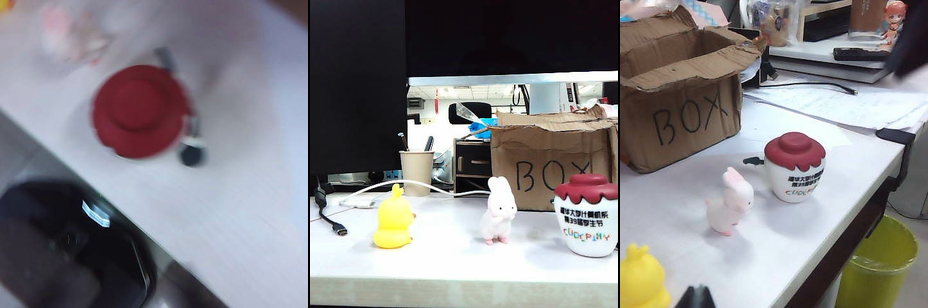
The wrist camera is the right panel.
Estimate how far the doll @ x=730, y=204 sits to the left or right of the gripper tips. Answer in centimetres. right 0.7
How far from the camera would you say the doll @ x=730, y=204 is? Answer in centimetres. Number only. 29.7
